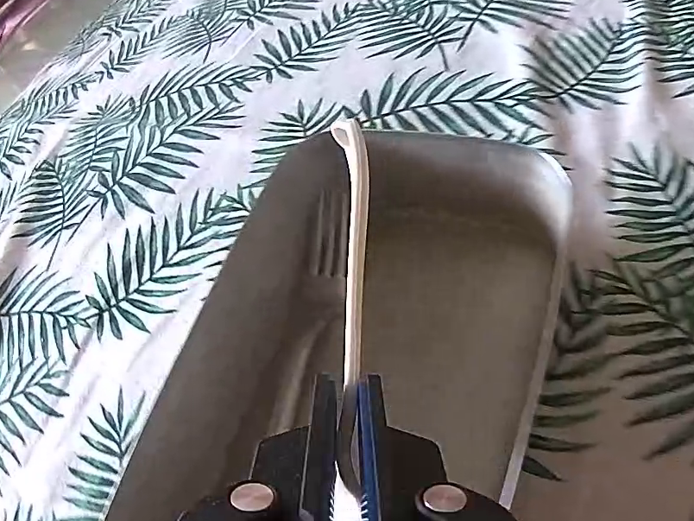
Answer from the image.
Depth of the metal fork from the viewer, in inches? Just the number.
10
